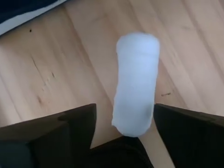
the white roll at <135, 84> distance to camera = 0.111 metres
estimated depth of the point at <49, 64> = 0.142 metres
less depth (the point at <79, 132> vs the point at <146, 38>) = the point at <79, 132>
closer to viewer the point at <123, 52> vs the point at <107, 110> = the point at <123, 52>
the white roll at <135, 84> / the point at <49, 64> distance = 0.084 metres
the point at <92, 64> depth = 0.134 metres
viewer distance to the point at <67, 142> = 0.062 metres
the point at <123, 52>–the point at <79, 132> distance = 0.065 metres
